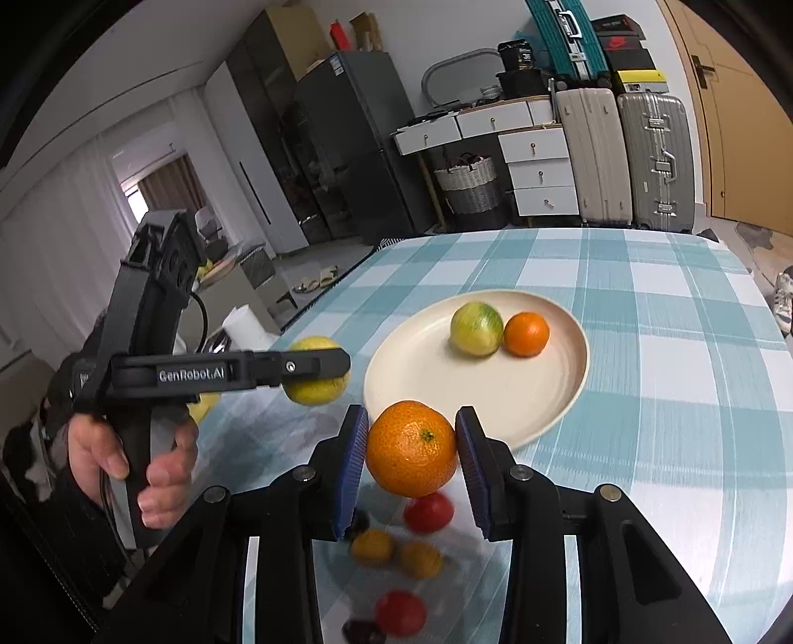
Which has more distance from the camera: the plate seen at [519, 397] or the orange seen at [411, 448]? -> plate
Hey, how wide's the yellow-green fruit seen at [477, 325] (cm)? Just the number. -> 5
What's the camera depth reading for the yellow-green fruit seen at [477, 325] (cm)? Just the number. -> 25
